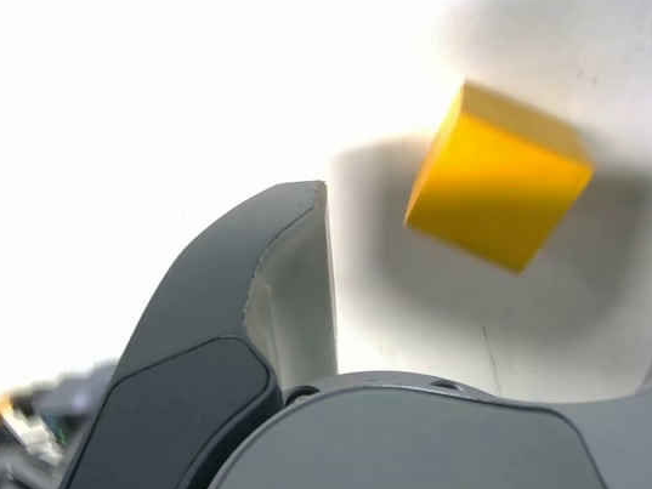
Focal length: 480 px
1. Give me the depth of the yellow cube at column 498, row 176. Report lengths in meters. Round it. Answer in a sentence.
Seen from the camera, the yellow cube at column 498, row 176 lies at a depth of 0.13m.
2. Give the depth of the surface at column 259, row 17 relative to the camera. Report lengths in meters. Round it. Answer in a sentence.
The estimated depth of the surface at column 259, row 17 from the camera is 0.17m.
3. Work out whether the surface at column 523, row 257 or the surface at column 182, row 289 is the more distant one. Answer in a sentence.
When the surface at column 523, row 257 and the surface at column 182, row 289 are compared by camera distance, the farther is the surface at column 523, row 257.
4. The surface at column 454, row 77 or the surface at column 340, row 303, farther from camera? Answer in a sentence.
From the camera's viewpoint, the farther of the surface at column 454, row 77 and the surface at column 340, row 303 is the surface at column 340, row 303.
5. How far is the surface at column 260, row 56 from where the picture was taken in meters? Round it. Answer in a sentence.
Along the camera's viewing axis, the surface at column 260, row 56 is 0.18m out.
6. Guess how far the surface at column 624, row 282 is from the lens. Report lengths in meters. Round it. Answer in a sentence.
The surface at column 624, row 282 has a depth from the camera of 0.19m.
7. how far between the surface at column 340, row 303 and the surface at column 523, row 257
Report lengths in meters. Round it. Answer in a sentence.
distance from the surface at column 340, row 303 to the surface at column 523, row 257 is roughly 0.11m
